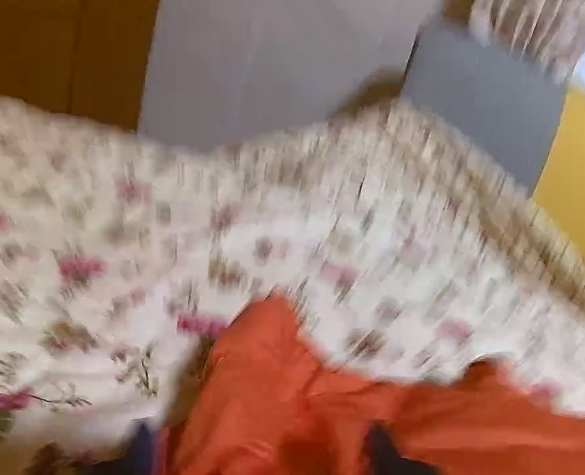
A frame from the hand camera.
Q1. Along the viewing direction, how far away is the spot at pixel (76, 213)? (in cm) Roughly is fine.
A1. about 30 cm

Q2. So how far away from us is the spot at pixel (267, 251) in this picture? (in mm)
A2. about 322 mm

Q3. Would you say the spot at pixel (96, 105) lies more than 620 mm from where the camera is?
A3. yes

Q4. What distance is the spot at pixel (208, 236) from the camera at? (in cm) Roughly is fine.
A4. about 32 cm

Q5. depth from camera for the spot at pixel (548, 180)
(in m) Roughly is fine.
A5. about 0.85 m

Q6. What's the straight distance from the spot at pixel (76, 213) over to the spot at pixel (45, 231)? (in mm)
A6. about 34 mm

